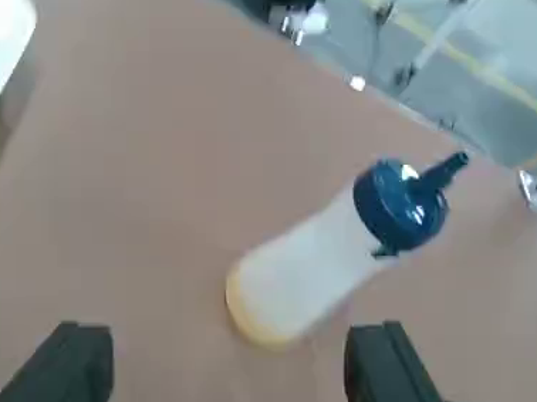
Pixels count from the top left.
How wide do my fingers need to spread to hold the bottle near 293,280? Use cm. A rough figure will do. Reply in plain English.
5 cm, roughly.
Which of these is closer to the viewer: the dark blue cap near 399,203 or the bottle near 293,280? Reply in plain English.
The dark blue cap is nearer.
